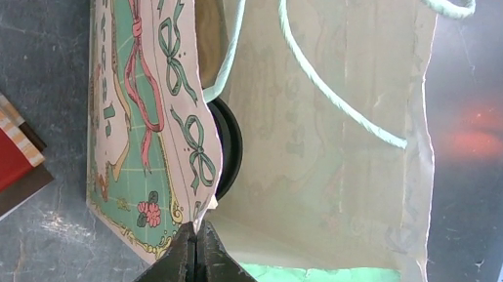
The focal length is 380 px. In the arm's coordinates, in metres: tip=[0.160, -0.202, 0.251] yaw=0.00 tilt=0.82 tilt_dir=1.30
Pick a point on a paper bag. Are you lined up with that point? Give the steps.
Paper bag: pixel (324, 213)
Spot straight below the gripper: (132, 179)
Error right in the picture ≈ 0.101 m
Error up in the picture ≈ -0.010 m
Picture right, in the arm's axes = (cos(yaw), sin(yaw)) = (cos(0.00), sin(0.00)) = (1.000, 0.000)
Picture up, in the arm's axes = (-sin(yaw), cos(yaw)) = (0.000, 1.000)
Move = error right * picture right + error up * picture up = 0.101 * (1.000, 0.000) + (-0.010) * (0.000, 1.000) = (0.101, -0.010) m
Target = tip + move = (0.160, -0.202) + (0.101, -0.010) = (0.261, -0.212) m
Distance to move = sqrt(0.101^2 + (-0.010)^2) = 0.101 m
Lined up (within 0.02 m)? 0.101 >= 0.02, so no
